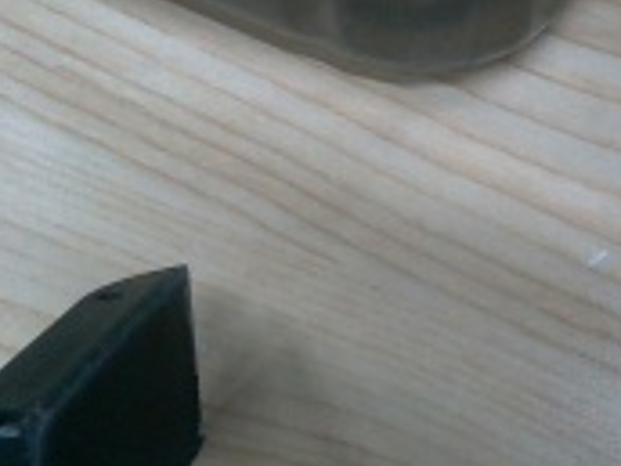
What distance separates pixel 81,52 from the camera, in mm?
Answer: ~143 millimeters
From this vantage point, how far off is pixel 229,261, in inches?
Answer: ~4.6 inches
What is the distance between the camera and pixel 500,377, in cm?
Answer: ~10.2 centimeters
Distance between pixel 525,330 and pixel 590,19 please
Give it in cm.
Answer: ~6.1 centimeters
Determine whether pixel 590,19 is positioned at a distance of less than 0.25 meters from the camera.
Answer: yes
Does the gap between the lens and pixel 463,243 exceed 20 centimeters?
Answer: no
